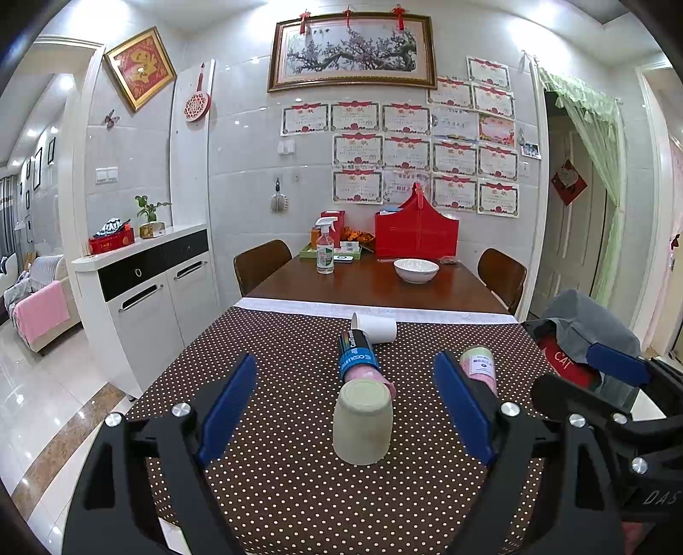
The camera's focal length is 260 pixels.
Out of the dotted tablecloth at x=299, y=490 and the white cup at x=376, y=329, which is closer in?
dotted tablecloth

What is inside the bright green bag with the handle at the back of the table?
That bag is red, not green; its contents aren't visible.

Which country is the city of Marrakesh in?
Marrakesh is in Morocco.

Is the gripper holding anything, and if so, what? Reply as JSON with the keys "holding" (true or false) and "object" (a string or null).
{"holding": false, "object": null}

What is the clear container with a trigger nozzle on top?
A spray bottle

